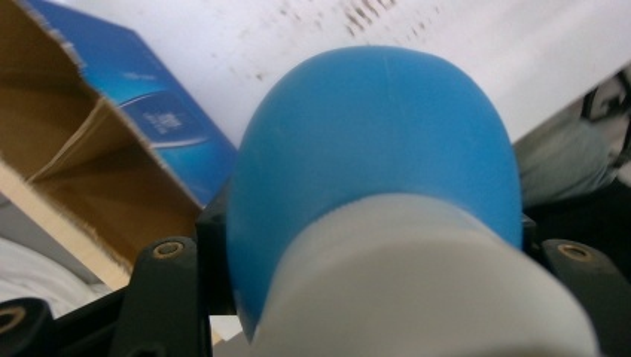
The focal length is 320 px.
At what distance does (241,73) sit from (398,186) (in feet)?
1.151

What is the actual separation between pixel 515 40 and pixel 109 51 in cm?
42.4

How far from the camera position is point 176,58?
379 mm

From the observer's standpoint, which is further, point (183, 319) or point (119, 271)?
point (119, 271)

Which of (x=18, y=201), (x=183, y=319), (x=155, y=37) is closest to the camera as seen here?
(x=183, y=319)

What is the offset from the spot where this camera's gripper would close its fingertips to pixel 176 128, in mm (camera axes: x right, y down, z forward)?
(-139, -54, 185)

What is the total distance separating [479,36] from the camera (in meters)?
0.369

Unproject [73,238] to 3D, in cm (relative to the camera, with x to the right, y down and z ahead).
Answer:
(-35.0, 8.7, 46.3)

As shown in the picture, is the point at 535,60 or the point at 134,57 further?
the point at 535,60

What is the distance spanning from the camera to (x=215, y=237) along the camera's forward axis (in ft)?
0.303

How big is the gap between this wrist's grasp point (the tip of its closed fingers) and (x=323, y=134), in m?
0.040

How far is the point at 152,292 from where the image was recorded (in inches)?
2.73

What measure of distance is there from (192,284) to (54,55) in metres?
0.360

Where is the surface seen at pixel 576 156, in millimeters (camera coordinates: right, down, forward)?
(382, -32, 469)

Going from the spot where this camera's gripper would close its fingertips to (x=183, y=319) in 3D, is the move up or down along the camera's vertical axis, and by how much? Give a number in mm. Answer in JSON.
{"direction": "down", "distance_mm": 20}

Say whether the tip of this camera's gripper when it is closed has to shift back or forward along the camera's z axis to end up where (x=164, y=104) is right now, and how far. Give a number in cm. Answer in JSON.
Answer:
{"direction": "forward", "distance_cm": 19.4}

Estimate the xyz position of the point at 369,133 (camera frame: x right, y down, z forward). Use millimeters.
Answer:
(13, -11, 77)

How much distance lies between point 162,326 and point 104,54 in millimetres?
292

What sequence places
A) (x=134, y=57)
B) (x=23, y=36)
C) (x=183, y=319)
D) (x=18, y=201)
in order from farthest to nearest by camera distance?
(x=18, y=201)
(x=134, y=57)
(x=23, y=36)
(x=183, y=319)

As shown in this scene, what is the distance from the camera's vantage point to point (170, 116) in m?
0.305

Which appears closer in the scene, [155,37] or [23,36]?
[23,36]

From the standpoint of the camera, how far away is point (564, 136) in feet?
1.537

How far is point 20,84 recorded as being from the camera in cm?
29.9

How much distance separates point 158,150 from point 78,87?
204 millimetres

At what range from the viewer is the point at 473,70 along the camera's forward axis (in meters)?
0.379

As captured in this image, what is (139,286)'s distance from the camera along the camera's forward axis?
71mm

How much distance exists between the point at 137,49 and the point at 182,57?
50 mm
